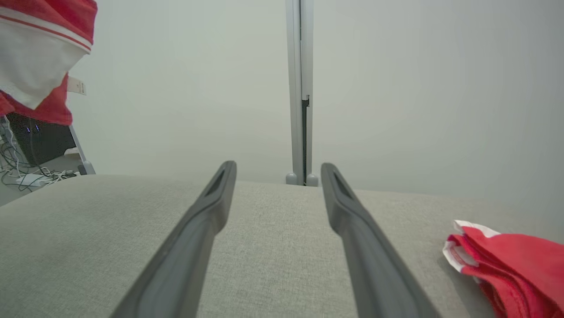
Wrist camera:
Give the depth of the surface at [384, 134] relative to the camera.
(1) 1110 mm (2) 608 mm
2
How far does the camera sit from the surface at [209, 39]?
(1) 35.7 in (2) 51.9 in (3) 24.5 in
3
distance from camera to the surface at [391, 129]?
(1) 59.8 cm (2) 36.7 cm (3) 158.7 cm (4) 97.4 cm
1
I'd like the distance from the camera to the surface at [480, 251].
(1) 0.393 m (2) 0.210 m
2
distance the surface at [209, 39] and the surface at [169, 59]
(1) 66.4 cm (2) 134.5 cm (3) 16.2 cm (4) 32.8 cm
3
